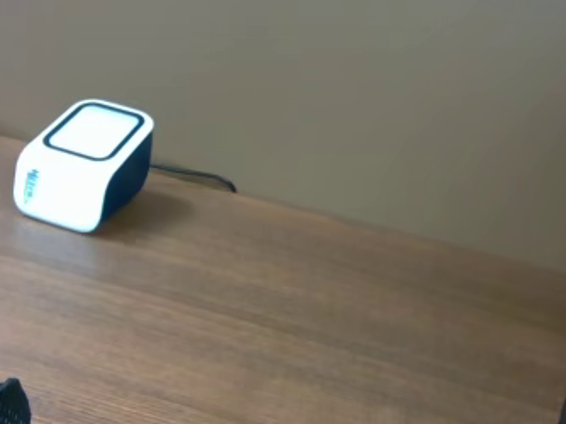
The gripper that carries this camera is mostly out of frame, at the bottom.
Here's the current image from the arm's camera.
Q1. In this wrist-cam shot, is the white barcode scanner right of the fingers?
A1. No.

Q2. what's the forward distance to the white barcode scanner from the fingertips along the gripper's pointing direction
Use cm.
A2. Around 38.4 cm forward.

